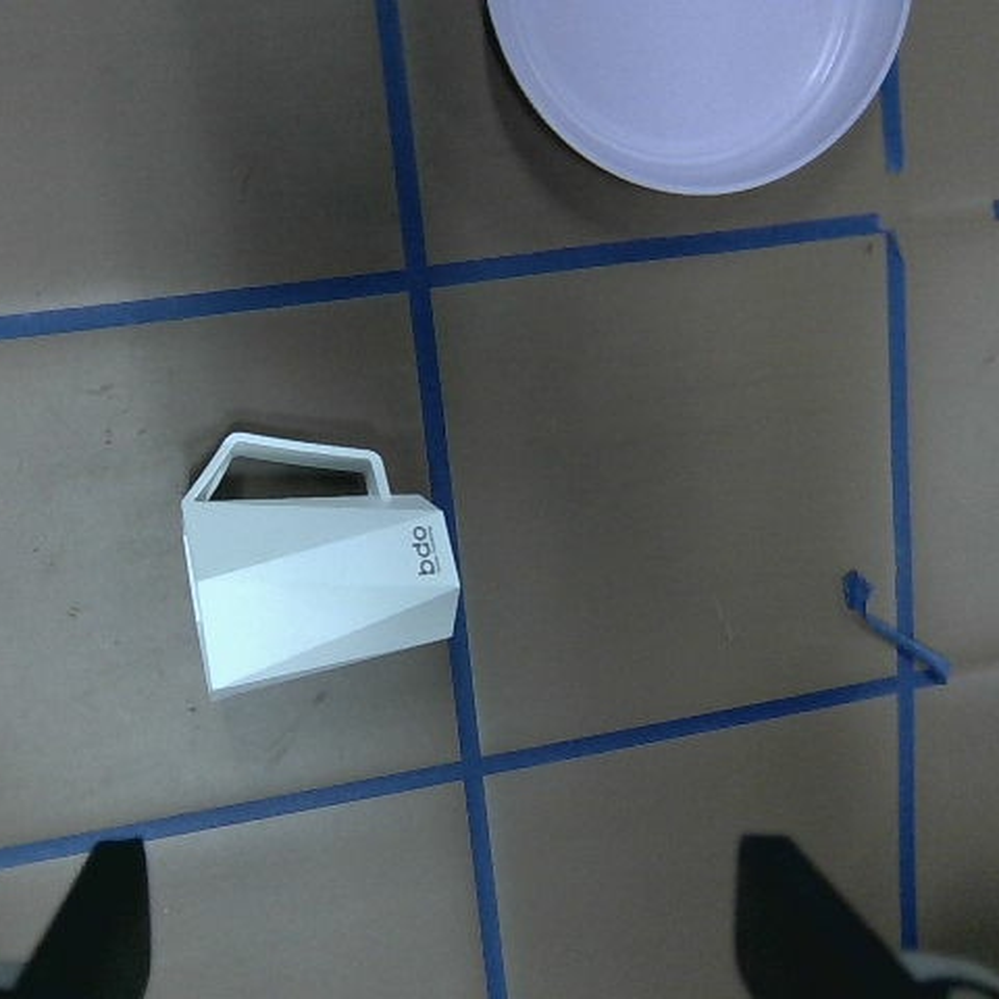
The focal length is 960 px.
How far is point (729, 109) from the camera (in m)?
0.439
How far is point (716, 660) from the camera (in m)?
0.489
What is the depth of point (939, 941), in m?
0.545
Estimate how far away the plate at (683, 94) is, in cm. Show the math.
Physical span ≈ 15.8 cm
Opposite edges: (529, 96), (873, 96)
Span in the image = 873 − 529 = 344 px
Depth = focal length × physical span / span in the image = 960 × 15.8 / 344 = 44.1 cm
